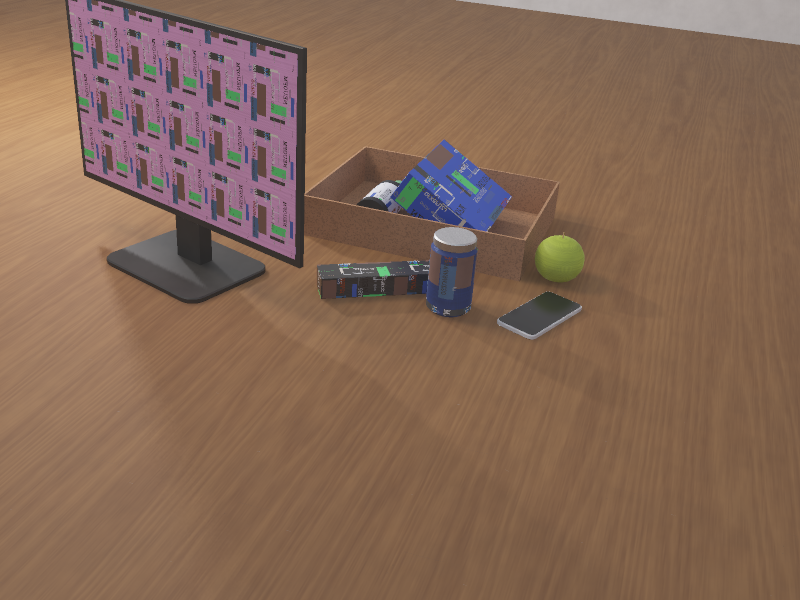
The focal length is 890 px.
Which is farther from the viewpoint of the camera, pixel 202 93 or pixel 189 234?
pixel 189 234

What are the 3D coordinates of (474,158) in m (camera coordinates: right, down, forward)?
(0.168, -0.319, 2.009)

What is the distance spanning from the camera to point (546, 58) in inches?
115.31

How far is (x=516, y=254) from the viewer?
4.795 ft

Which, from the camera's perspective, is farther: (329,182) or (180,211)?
(329,182)

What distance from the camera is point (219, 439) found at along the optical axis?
106.0 cm

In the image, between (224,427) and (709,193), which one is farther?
(709,193)

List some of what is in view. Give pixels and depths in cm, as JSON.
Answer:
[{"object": "monitor", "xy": [193, 139], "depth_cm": 132.0}, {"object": "jar", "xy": [451, 272], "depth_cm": 131.6}]

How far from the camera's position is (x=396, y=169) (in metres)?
1.80

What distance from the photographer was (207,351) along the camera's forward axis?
1.23 metres

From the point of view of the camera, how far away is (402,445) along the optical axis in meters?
1.07

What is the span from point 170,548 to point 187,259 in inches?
25.34

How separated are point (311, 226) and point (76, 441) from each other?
648 mm

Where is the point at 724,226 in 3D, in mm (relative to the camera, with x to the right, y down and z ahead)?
(639, -145, 1753)

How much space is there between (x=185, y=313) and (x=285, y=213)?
0.22m

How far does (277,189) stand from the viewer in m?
1.25

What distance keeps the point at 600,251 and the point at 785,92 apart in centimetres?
150.3

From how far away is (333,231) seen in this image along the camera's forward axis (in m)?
1.56
